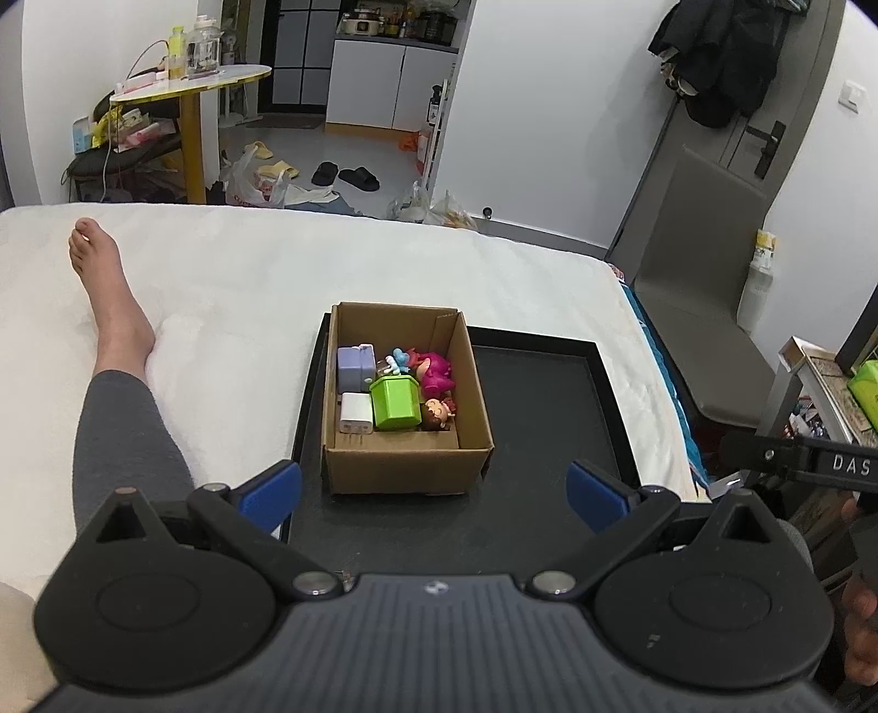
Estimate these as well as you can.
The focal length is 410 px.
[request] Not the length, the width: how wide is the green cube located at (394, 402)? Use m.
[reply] 0.050 metres
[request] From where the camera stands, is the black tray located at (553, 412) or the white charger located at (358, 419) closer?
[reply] the white charger
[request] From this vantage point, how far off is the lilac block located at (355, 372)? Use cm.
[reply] 45.4 centimetres
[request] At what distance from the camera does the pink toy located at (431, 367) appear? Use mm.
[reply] 489 millimetres
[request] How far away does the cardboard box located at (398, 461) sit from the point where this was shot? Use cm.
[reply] 34.9 centimetres
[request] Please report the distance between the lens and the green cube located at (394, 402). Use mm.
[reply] 430 millimetres
